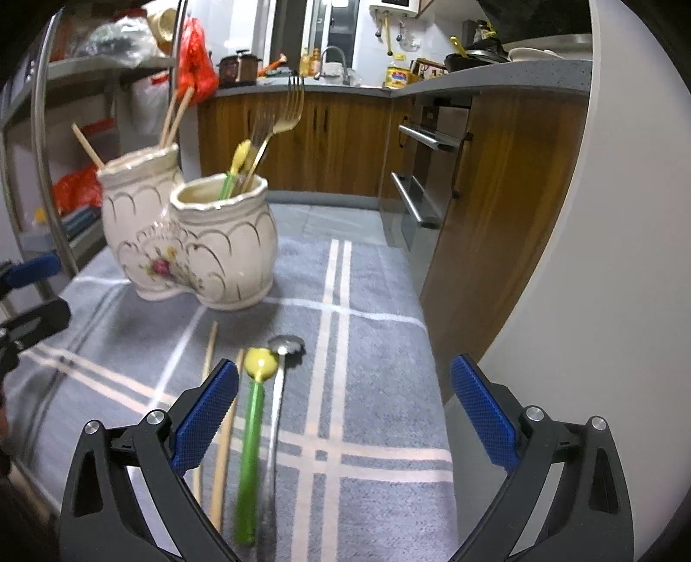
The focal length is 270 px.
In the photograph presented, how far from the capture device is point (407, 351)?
198 millimetres

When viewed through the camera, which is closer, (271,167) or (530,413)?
(530,413)

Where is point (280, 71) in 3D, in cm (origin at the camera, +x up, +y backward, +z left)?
(167.3, -153.7, 51.8)

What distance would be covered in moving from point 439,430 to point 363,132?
1.572 m

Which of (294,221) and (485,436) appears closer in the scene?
(485,436)

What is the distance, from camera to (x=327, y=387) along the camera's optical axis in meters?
0.169

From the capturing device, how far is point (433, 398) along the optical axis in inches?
6.54

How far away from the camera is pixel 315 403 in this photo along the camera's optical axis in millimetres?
159

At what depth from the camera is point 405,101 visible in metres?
0.967

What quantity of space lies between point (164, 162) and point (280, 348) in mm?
175

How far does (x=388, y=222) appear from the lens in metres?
1.358

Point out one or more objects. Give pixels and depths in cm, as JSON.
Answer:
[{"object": "grey cloth", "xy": [380, 346], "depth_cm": 20.1}]

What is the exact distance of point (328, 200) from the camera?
165.3cm

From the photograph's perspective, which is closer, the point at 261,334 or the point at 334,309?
the point at 261,334

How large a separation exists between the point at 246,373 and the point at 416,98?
1.089 metres

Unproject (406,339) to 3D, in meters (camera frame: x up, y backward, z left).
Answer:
(-0.043, -0.208, -0.048)

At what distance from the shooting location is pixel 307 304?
230mm

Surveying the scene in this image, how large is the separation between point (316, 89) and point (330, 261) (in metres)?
1.419
